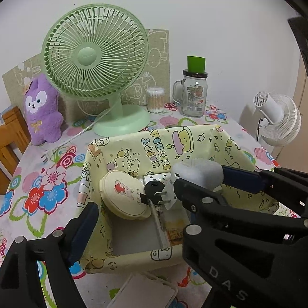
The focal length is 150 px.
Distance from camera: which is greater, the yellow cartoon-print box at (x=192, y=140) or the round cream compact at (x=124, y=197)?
yellow cartoon-print box

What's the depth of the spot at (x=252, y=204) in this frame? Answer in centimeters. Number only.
14

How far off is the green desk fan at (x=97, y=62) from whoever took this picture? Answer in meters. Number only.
0.20

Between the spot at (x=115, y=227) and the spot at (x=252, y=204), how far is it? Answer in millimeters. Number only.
184

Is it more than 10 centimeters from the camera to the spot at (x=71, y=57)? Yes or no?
yes

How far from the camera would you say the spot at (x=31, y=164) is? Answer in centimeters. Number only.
30

